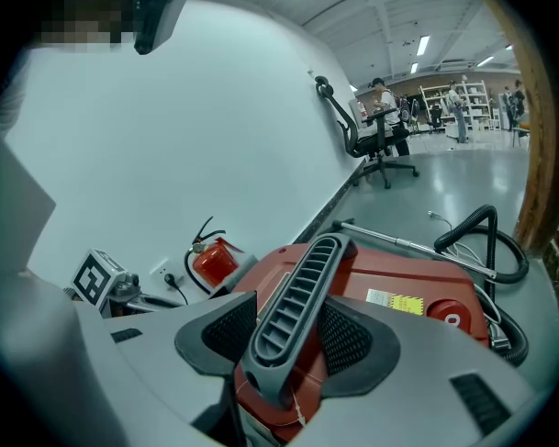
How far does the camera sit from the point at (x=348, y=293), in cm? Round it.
Close to 11cm.
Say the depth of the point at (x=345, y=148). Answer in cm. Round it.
Roughly 134cm.
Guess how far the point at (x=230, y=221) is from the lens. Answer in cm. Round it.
It's roughly 58cm from the lens.
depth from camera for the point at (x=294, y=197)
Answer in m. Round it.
0.83m.
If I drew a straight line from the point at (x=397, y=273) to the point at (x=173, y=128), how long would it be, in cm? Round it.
Roughly 72cm in a straight line.
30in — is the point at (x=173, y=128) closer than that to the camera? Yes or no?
Yes.
